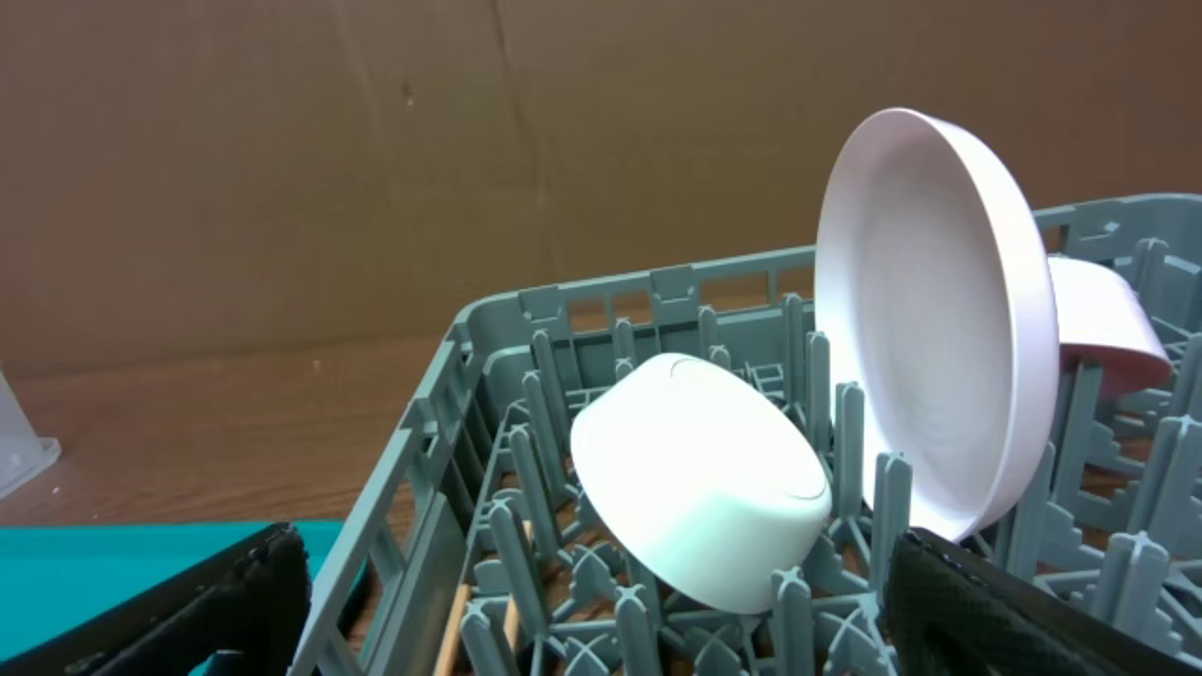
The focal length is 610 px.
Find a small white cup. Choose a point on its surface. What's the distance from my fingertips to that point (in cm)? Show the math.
Where the fingertips would meet: at (595, 559), depth ≈ 9.5 cm
Small white cup: at (699, 468), depth ≈ 22.4 cm
Forward = object depth - fingertip depth = 22.4 - 9.5 = 12.9 cm
Right of the fingertips ≈ 3.8 cm
Down from the fingertips ≈ 1.4 cm
Distance = √(forward² + right² + down²) = √(12.9² + 3.8² + 1.4²) = 13.5 cm
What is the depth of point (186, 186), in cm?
63.0
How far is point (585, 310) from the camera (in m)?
0.449
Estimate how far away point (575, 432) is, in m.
0.263
